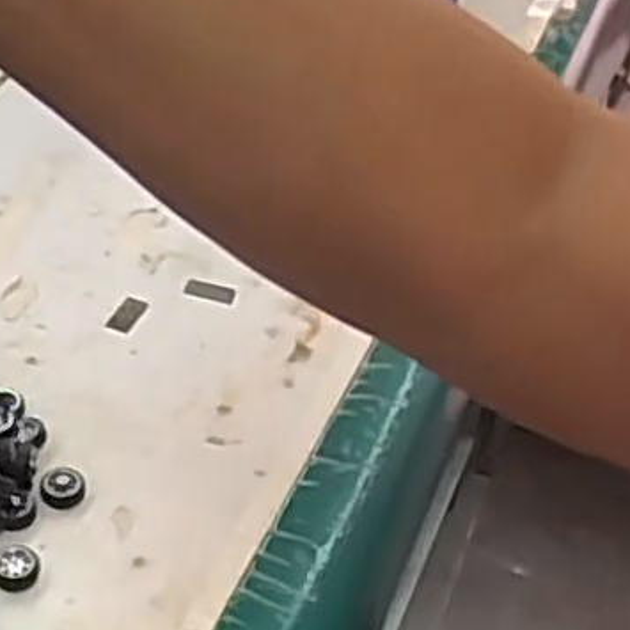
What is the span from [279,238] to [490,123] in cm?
6.1

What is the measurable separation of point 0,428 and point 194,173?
9.65 inches

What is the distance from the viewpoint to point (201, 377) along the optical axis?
0.564 meters

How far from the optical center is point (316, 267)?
1.026 ft

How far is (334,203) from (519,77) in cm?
5.9

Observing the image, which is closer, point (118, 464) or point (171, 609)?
point (171, 609)

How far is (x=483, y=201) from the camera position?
30.0 cm

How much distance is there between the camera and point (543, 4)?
1117mm

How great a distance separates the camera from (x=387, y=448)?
55.0 centimetres

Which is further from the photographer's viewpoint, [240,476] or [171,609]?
[240,476]

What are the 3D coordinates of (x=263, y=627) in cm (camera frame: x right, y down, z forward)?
(-2.1, 12.8, 45.6)

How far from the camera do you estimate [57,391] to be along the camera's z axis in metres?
0.539

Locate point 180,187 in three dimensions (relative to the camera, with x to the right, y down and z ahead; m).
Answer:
(-0.036, -0.034, 0.301)

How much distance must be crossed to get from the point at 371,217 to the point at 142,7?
0.078m

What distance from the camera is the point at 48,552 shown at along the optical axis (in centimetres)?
46.1

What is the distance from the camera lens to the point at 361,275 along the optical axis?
0.311m

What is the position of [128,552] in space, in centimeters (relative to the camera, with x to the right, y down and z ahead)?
(-7.9, 10.2, 47.0)

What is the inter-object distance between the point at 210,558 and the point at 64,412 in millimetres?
101

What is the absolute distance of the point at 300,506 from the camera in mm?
508

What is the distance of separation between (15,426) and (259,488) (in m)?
0.116
